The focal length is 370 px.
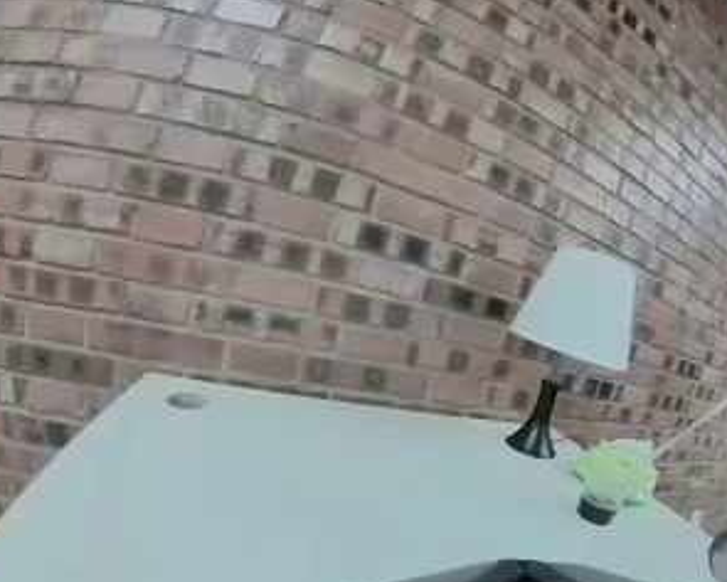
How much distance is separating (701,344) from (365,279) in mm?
1010

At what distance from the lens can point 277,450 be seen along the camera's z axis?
0.446m

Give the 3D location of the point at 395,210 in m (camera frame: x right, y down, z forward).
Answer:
(0.050, -0.136, 0.657)

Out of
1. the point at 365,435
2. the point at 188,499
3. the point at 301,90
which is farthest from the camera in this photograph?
the point at 301,90

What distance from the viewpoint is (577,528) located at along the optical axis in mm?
327

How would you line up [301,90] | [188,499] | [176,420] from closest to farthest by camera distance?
[188,499]
[176,420]
[301,90]

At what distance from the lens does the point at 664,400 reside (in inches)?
31.40

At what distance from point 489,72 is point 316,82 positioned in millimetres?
307

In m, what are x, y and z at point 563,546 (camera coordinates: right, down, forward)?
(0.196, 0.273, 0.295)

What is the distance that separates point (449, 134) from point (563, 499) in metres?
0.631

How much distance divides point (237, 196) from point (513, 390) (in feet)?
2.045

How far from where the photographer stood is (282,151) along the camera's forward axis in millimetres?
628

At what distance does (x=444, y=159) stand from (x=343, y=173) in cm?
17.6

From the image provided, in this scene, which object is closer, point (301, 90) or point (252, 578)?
point (252, 578)

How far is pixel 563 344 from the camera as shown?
1.566 feet

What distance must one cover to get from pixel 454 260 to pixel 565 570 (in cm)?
63.1

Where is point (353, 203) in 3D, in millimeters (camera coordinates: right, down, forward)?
(-19, -143, 648)

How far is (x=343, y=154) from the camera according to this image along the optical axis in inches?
25.17

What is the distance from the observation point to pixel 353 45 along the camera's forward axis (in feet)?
2.051

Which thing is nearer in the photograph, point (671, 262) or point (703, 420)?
point (703, 420)

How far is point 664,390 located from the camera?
793mm

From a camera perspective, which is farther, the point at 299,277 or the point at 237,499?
the point at 299,277

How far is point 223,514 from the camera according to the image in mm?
309
